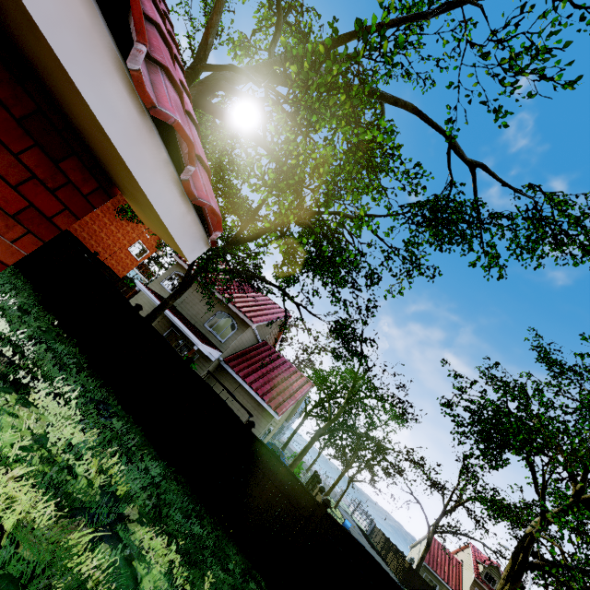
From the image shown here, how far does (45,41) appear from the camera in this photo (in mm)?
1007

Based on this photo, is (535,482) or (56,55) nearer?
(56,55)

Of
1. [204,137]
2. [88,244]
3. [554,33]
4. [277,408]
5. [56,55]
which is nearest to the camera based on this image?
[56,55]

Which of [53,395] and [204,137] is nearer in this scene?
[53,395]

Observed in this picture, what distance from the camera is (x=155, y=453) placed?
28.7 feet

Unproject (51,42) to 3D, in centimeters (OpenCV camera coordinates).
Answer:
(-82, -85, 100)

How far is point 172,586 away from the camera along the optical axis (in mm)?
4840

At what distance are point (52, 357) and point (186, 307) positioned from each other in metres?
12.2

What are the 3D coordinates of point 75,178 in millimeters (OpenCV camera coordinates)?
(-1376, -730, 1846)

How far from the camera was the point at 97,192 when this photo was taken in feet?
6.54

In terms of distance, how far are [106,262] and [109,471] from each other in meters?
25.9

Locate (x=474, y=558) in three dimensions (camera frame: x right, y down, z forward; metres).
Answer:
(24.20, 35.52, 39.81)

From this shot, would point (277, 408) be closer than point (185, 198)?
No

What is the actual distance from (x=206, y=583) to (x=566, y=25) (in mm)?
17832

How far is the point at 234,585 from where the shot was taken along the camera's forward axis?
6.58m

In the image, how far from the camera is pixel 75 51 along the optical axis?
105cm

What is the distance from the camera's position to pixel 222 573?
624cm

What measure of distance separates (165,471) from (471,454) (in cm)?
1090

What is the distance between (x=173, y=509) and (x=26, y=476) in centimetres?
345

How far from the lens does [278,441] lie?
191 feet

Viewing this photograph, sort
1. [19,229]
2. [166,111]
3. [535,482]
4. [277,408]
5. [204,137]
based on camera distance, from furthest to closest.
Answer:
[204,137] > [277,408] > [535,482] > [19,229] > [166,111]

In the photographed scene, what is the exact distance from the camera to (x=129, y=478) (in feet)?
21.3

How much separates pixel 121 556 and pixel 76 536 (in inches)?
38.6
